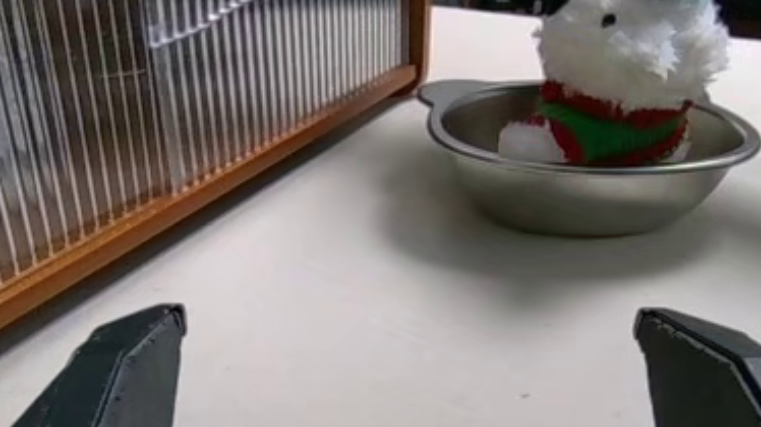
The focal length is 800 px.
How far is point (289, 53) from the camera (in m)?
0.390
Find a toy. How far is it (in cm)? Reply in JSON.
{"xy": [633, 37], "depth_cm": 30.0}
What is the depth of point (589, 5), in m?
0.309
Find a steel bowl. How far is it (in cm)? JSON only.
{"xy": [566, 200], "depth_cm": 33.3}
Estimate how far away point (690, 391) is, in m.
0.093
